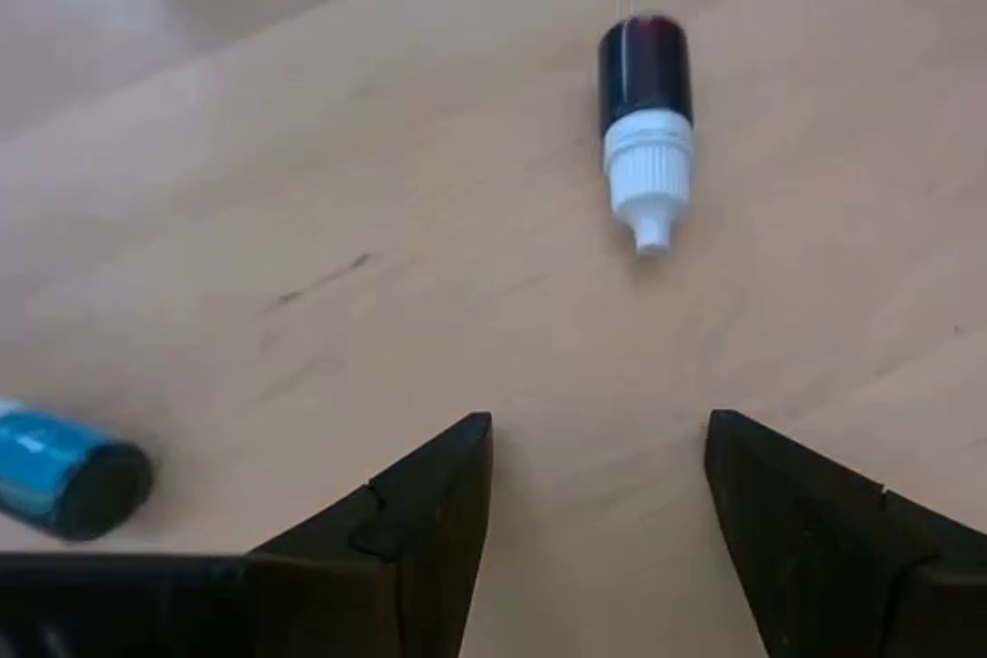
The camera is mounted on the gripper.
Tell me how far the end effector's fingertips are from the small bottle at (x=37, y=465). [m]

Around 0.091 meters, I'd say.

